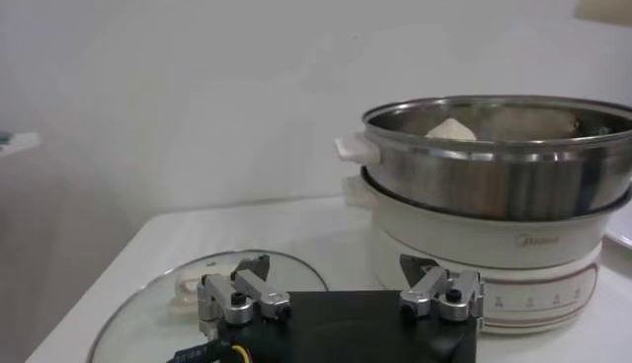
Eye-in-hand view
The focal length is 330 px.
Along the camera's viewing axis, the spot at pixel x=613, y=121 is 36 cm out.
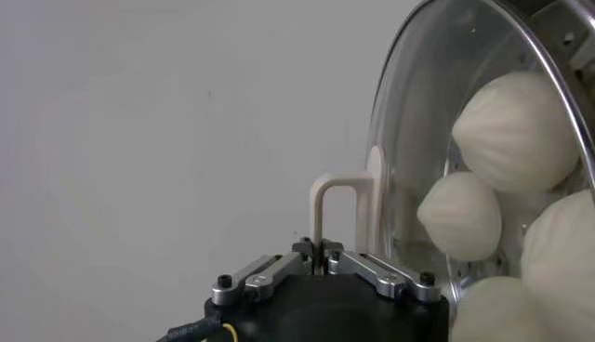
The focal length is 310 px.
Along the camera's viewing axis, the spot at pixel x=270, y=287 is 15 cm out.
